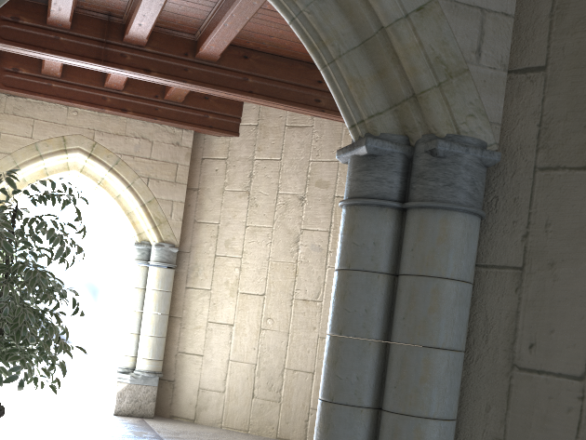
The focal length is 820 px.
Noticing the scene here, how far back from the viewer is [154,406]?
318 inches

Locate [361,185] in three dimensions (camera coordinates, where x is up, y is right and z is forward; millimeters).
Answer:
(117, 236, 2888)

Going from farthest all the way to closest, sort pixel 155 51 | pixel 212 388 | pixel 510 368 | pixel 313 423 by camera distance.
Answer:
pixel 212 388
pixel 313 423
pixel 155 51
pixel 510 368

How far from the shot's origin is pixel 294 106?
7.12 m

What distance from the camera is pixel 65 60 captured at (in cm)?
661

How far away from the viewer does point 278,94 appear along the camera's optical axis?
7098 mm

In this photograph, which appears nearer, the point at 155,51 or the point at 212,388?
the point at 155,51

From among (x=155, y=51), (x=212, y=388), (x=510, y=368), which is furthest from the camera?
(x=212, y=388)

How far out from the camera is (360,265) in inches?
112

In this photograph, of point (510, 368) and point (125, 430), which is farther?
point (125, 430)

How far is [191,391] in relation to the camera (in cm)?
823

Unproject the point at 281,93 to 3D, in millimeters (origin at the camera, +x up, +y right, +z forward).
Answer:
(1056, -100, 7105)

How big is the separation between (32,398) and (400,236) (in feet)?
21.8

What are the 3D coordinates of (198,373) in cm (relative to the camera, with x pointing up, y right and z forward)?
(-155, -96, 823)

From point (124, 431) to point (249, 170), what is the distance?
289cm

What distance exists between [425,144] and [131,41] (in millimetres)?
4360

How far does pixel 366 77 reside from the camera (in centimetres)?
290

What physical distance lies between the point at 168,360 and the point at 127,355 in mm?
429

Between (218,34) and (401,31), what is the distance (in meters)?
3.69

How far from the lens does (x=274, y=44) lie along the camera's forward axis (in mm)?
6859

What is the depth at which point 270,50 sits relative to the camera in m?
7.03

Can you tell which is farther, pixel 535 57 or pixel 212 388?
pixel 212 388

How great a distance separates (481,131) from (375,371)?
34.9 inches
